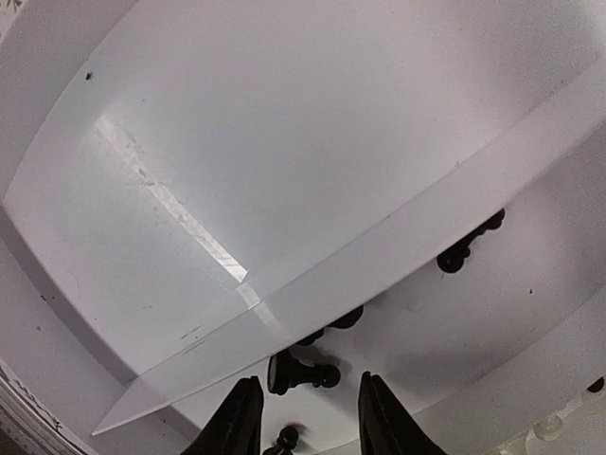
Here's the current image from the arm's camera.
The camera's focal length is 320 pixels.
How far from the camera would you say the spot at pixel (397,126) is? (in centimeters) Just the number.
8.0
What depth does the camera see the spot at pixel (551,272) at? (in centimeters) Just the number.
8.8
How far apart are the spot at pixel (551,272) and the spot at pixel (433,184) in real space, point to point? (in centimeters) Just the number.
5.7
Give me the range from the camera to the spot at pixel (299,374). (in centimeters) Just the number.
9.9
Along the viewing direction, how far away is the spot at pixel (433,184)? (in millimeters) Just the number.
84
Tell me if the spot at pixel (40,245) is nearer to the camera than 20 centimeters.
yep
